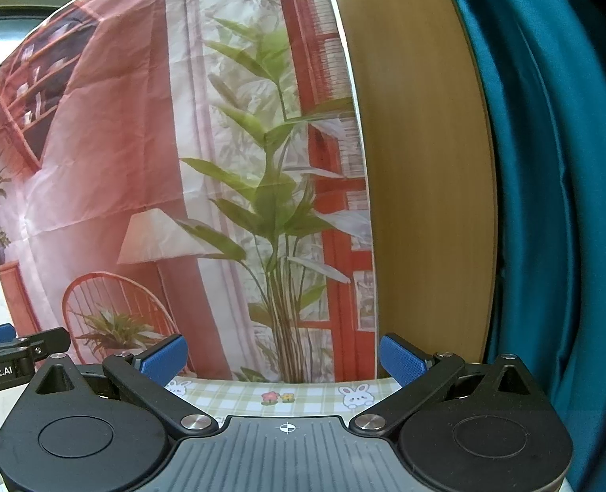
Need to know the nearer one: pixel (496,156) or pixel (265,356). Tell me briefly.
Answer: Pixel (496,156), it seems.
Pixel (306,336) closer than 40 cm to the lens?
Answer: No
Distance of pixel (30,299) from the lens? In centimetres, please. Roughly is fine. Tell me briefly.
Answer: Around 68 cm.
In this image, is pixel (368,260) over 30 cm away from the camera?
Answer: Yes
